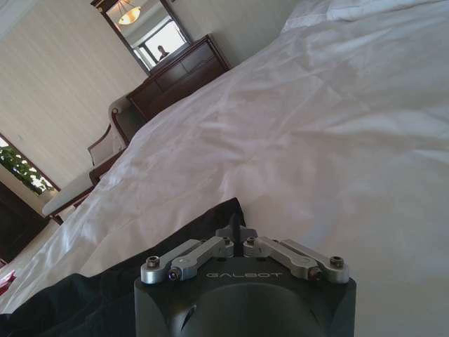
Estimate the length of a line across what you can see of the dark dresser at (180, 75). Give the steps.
Real size ≈ 114.5 cm
Edge pixels: (134, 105), (218, 51)
Apparent size = √((218 − 134)² + (105 − 51)²) = 100 px
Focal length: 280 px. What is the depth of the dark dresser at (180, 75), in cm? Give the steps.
Distance from the camera = focal length × real size ÷ apparent size = 280 × 114.5 ÷ 100 = 320.6 cm
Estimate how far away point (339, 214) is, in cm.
24.6
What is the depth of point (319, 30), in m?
0.837
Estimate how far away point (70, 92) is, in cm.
367.6
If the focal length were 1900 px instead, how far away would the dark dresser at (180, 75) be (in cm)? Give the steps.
Distance from the camera = focal length × real size ÷ apparent size = 1900 × 114.5 ÷ 100 = 2175.5 cm
